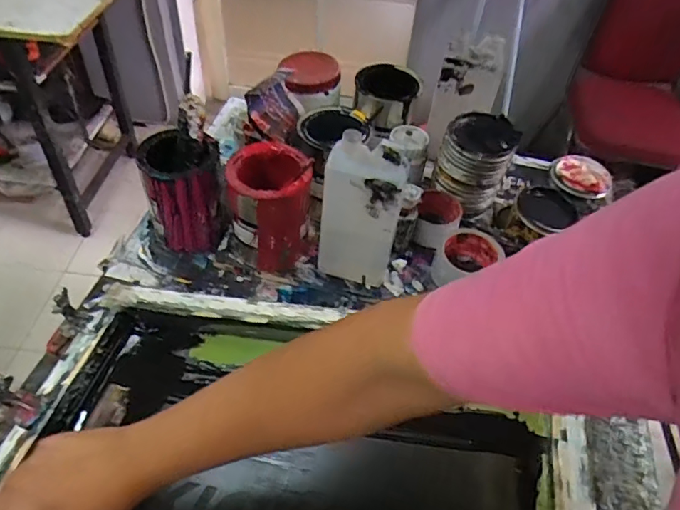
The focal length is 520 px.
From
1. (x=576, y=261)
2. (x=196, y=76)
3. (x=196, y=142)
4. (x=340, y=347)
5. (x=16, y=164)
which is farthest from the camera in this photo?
(x=196, y=76)

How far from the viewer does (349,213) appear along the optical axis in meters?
0.643

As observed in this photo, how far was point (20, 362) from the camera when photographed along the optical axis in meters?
1.587

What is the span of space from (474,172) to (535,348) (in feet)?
1.840

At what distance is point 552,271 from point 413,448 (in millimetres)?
314

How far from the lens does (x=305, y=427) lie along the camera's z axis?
0.383 m

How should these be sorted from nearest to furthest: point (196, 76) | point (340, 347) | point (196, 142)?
point (340, 347), point (196, 142), point (196, 76)

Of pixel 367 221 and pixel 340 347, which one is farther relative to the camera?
pixel 367 221

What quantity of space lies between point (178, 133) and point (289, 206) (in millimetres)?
205

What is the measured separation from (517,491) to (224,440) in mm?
274

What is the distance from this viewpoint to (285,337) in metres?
0.619

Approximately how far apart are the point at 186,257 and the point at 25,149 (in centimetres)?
129.9

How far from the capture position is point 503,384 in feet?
0.979

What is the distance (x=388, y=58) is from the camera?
8.443 feet

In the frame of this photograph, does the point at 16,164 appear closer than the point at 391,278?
No

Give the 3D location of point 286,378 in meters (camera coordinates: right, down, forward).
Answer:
(-0.039, 0.091, 0.383)

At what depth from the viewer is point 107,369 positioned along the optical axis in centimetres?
61.9

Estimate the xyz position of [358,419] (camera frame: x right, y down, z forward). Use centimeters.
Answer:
(1.3, 11.9, 37.9)

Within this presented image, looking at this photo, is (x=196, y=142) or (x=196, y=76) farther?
(x=196, y=76)

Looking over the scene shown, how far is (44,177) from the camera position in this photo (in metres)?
1.723

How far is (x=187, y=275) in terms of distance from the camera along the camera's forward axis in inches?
29.58

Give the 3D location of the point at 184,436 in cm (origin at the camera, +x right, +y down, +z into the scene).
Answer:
(-11.9, 14.0, 40.1)

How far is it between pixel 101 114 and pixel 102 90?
9.9 cm
